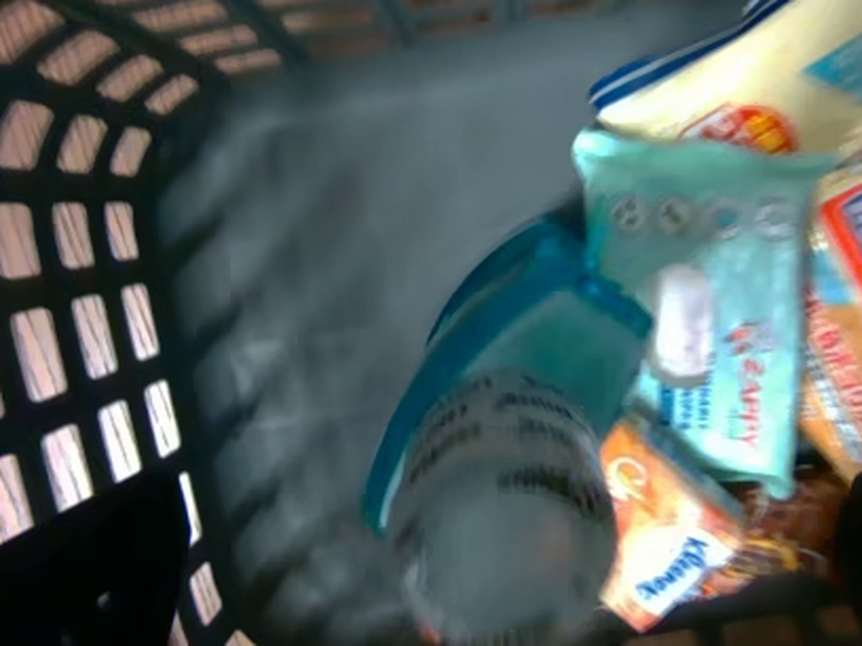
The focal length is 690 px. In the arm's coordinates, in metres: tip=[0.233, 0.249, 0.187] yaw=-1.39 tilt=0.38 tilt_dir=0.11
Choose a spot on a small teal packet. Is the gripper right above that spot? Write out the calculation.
Small teal packet: at (696, 203)
Spot straight below the gripper: (499, 509)
Gap right in the picture ~ 0.067 m
Gap up in the picture ~ 0.045 m
Picture right, in the arm's axes = (cos(yaw), sin(yaw)) = (cos(-1.39), sin(-1.39)) = (0.180, -0.984)
Picture up, in the arm's axes = (-sin(yaw), cos(yaw)) = (0.984, 0.180)
Move = gap right * picture right + gap up * picture up = 0.067 * (0.180, -0.984) + 0.045 * (0.984, 0.180) = (0.056, -0.058) m
Target = tip + move = (0.233, 0.249) + (0.056, -0.058) = (0.289, 0.191) m
Distance to move = sqrt(0.056**2 + (-0.058)**2) = 0.081 m
Lined up (within 0.02 m)? 0.081 >= 0.02, so no
